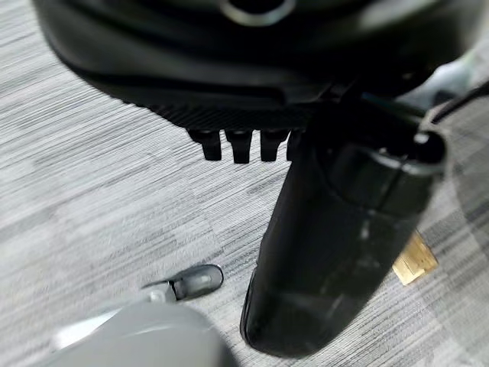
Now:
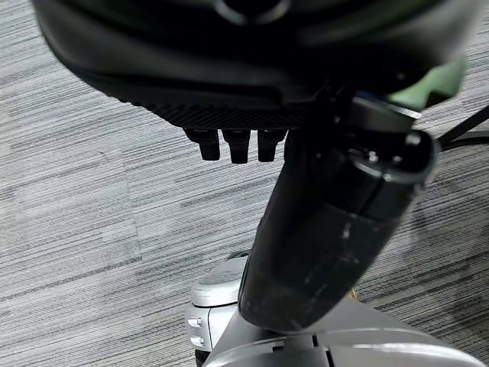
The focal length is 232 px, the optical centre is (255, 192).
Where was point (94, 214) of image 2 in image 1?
[159, 218]
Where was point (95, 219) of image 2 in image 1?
[162, 222]
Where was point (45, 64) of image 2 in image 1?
[48, 66]
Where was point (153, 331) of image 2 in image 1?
hidden
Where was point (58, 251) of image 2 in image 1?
[130, 263]
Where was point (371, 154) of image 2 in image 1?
on the gripper
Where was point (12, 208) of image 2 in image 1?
[59, 229]
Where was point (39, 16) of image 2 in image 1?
on the gripper
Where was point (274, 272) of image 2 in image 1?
on the gripper
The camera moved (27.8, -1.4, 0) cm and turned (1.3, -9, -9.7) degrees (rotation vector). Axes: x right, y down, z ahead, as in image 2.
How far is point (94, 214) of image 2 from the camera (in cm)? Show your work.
Same point in image 1: (159, 218)
Lens distortion: small
Without the rotation = (159, 218) rotated by (-1.3, 9, 9.7) degrees = (196, 209)
Parallax in x = 196 − 94 = 102 px
Pixels from centre = 196 − 255 = -59 px
Depth = (focal length × move right − pixels from centre × move ahead) ÷ parallax = (232 × 27.8 − (-59) × 0) ÷ 102 = (6449.6 − 0) ÷ 102 = 6449.6 ÷ 102 = 63.2 cm
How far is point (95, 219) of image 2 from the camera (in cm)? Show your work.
Same point in image 1: (162, 222)
Lens distortion: small
Without the rotation = (162, 222) rotated by (-1.3, 9, 9.7) degrees = (198, 213)
Parallax in x = 198 − 95 = 103 px
Pixels from centre = 198 − 255 = -57 px
Depth = (focal length × move right − pixels from centre × move ahead) ÷ parallax = (232 × 27.8 − (-57) × 0) ÷ 103 = (6449.6 − 0) ÷ 103 = 6449.6 ÷ 103 = 62.6 cm
